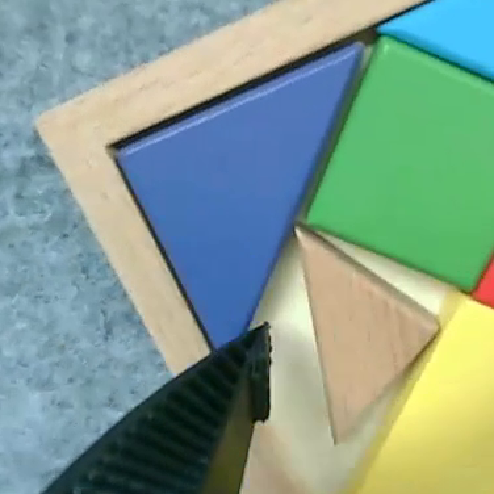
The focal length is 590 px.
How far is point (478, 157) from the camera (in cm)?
10.6
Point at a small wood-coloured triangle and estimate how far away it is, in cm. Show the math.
Location: (358, 329)
Endpoints: (315, 335), (430, 313)
Span in pixels = √((430 - 315)² + (335 - 313)²) = 117 px
Real span ≈ 2.4 cm
Distance from the camera = focal length × real span / span in pixels = 590 × 2.4 / 117 = 12.1 cm
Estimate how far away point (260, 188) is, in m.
0.11
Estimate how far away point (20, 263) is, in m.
0.12
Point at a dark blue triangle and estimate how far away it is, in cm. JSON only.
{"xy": [227, 193], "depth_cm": 11.0}
